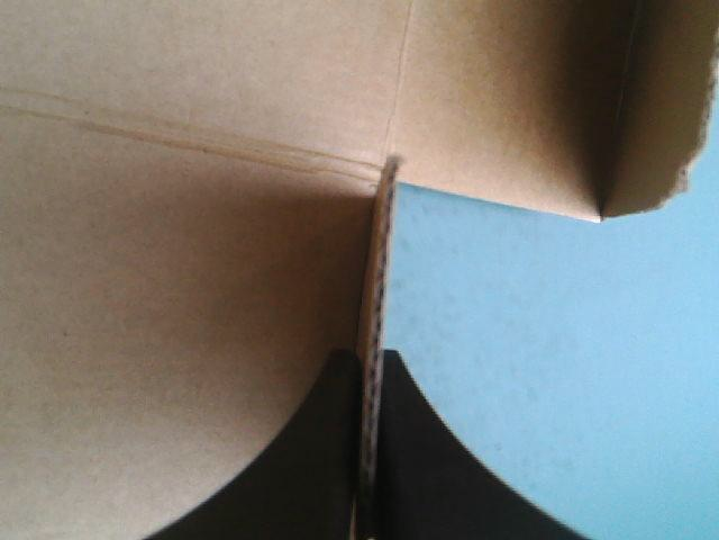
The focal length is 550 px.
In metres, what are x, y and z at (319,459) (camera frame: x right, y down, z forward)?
(-0.005, 0.030, 0.077)

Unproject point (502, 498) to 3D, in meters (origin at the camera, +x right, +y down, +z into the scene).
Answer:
(0.018, 0.031, 0.068)

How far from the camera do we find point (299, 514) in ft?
0.208

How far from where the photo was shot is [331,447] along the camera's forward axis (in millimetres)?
81

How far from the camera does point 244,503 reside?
0.066 metres

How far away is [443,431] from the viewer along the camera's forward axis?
0.284 feet

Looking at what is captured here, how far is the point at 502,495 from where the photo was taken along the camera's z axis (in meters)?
0.070

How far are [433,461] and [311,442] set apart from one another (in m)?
0.018

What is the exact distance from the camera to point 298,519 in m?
0.062

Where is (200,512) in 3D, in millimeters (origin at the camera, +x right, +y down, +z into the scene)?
(-18, 31, 64)

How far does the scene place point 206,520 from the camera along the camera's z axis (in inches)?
2.44

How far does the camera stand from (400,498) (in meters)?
0.068

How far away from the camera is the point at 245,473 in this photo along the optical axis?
0.074 meters
